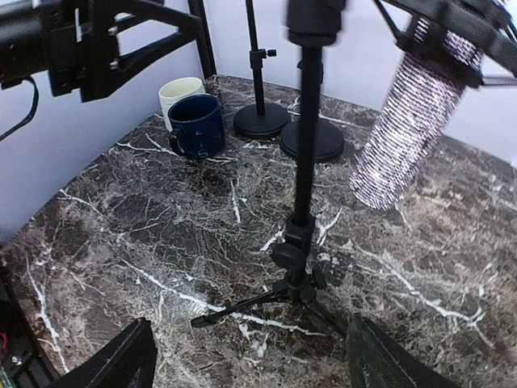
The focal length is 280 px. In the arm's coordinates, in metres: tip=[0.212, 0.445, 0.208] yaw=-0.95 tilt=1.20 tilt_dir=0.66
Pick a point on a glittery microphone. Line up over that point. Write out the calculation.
Glittery microphone: pixel (424, 96)
Going straight down, the gripper lands at: (273, 380)
Offset right in the picture ≈ 0.090 m
Offset up in the picture ≈ 0.085 m
Picture right, in the arm's axes = (cos(yaw), sin(yaw)) = (cos(-0.95), sin(-0.95)) = (0.582, -0.813)
Picture up, in the arm's axes = (-sin(yaw), cos(yaw)) = (0.813, 0.582)
Move = offset right × picture right + offset up × picture up = 0.090 × (0.582, -0.813) + 0.085 × (0.813, 0.582) = (0.121, -0.024) m
Goal = tip + move = (0.212, 0.445) + (0.121, -0.024) = (0.333, 0.421) m
Distance to move = √(0.121² + (-0.024)²) = 0.123 m
Already lined up (within 0.02 m)? 0.123 ≥ 0.02, so no
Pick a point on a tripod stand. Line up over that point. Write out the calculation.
Tripod stand: pixel (313, 19)
Going straight down, the gripper lands at: (273, 380)
Offset right in the picture ≈ 0.030 m
Offset up in the picture ≈ 0.072 m
Picture right, in the arm's axes = (cos(yaw), sin(yaw)) = (cos(-0.95), sin(-0.95)) = (0.582, -0.813)
Picture up, in the arm's axes = (-sin(yaw), cos(yaw)) = (0.813, 0.582)
Move = offset right × picture right + offset up × picture up = 0.030 × (0.582, -0.813) + 0.072 × (0.813, 0.582) = (0.076, 0.018) m
Goal = tip + move = (0.212, 0.445) + (0.076, 0.018) = (0.288, 0.463) m
Distance to move = √(0.076² + 0.018²) = 0.078 m
Already lined up (within 0.02 m)? 0.078 ≥ 0.02, so no
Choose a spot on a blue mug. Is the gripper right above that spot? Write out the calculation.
Blue mug: pixel (196, 137)
Going straight down, the gripper lands at: (273, 380)
Offset right in the picture ≈ -0.103 m
Offset up in the picture ≈ 0.341 m
Picture right, in the arm's axes = (cos(yaw), sin(yaw)) = (cos(-0.95), sin(-0.95)) = (0.582, -0.813)
Picture up, in the arm's axes = (-sin(yaw), cos(yaw)) = (0.813, 0.582)
Move = offset right × picture right + offset up × picture up = -0.103 × (0.582, -0.813) + 0.341 × (0.813, 0.582) = (0.217, 0.282) m
Goal = tip + move = (0.212, 0.445) + (0.217, 0.282) = (0.429, 0.727) m
Distance to move = √(0.217² + 0.282²) = 0.356 m
Lined up (within 0.02 m)? 0.356 ≥ 0.02, so no
